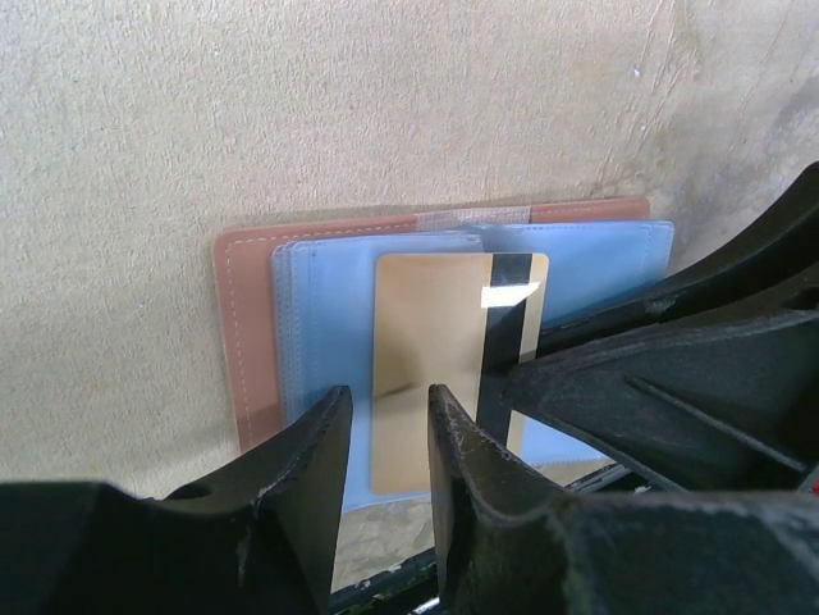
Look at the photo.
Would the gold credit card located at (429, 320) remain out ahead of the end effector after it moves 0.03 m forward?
Nope
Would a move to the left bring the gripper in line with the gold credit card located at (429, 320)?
Nope
